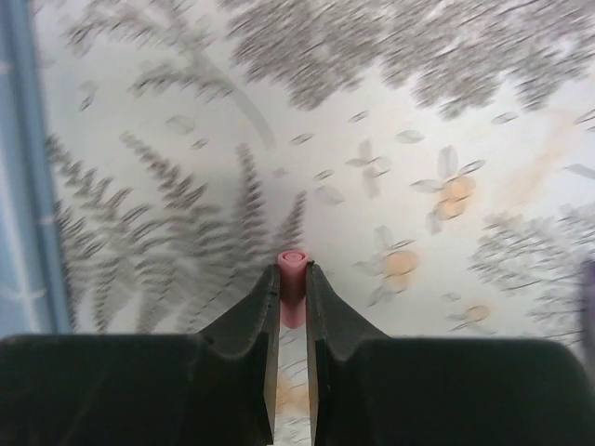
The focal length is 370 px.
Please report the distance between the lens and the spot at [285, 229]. 14.5cm
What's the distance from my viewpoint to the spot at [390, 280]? 15.2cm
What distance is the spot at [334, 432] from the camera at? 6.4cm
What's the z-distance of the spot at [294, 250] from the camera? 14.9cm
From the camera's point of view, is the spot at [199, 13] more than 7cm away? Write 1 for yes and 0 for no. 1
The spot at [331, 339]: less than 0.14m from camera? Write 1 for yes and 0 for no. 1
